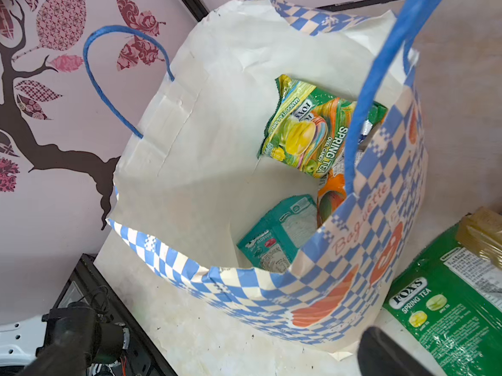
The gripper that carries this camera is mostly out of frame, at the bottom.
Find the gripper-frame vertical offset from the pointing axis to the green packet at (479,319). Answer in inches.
The gripper should go 5.1 inches down.
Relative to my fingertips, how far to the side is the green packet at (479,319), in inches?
9.2 inches right or so.
